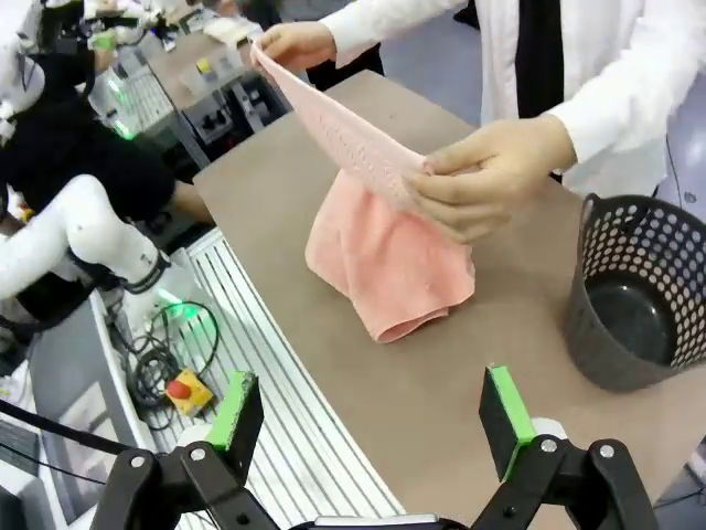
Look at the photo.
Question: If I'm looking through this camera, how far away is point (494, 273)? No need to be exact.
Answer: 65 centimeters

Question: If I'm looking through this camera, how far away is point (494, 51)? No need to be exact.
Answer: 61 centimeters

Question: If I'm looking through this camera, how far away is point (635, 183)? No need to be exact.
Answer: 60 centimeters

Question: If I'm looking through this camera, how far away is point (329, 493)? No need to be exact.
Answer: 65 centimeters

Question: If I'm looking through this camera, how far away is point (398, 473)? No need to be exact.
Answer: 52 centimeters

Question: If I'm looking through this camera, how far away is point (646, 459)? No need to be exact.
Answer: 42 centimeters

